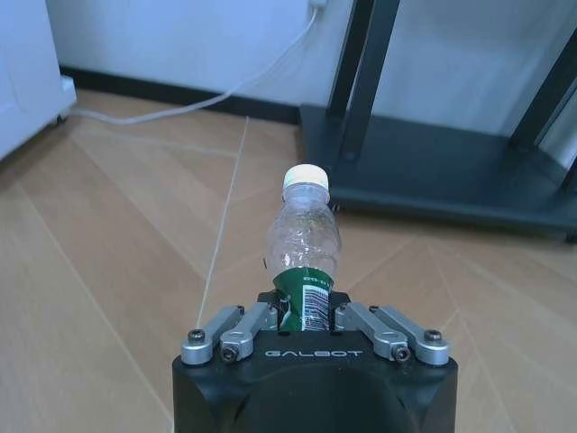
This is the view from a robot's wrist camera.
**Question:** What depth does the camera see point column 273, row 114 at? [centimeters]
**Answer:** 102.2

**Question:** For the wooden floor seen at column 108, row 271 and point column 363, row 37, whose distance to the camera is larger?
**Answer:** point column 363, row 37

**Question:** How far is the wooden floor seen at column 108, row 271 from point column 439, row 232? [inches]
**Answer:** 24.0

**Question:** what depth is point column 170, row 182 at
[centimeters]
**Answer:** 71.1

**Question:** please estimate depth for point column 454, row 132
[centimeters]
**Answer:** 98.2

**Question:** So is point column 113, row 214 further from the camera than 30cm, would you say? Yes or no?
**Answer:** Yes.

